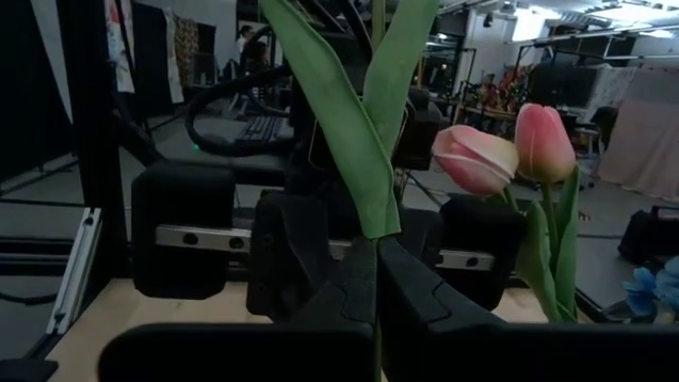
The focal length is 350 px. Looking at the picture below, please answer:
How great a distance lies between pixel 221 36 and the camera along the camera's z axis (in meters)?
4.763

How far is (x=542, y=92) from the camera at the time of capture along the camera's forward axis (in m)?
4.153

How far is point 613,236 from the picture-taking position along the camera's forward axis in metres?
2.960

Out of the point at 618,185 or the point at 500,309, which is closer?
the point at 500,309

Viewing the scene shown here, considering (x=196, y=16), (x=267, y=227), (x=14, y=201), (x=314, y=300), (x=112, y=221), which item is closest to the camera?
(x=314, y=300)

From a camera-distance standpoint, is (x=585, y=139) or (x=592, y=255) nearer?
(x=592, y=255)

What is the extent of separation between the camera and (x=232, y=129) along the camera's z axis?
1.025m

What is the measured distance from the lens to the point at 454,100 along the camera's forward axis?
16.583 feet

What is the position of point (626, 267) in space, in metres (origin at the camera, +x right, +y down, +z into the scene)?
(2.055, 0.546, 2.439)

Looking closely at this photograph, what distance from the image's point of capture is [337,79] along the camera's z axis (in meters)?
0.116

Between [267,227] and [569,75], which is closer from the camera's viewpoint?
[267,227]

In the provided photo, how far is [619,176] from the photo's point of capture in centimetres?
411.7

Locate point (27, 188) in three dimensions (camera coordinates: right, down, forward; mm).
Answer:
(-2281, -20, 2530)

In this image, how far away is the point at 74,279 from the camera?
0.410m

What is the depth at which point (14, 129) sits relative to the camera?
8.475 feet

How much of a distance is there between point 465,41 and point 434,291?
5.707 metres

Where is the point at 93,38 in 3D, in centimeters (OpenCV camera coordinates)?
(-26.8, -16.6, 37.7)

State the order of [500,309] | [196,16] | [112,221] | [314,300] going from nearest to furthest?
1. [314,300]
2. [112,221]
3. [500,309]
4. [196,16]

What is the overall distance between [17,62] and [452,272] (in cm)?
351.7

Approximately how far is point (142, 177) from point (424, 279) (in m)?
0.133

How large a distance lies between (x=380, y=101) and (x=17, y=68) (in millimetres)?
3510

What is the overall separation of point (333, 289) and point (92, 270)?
1.588 feet

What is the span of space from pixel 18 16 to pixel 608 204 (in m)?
5.602
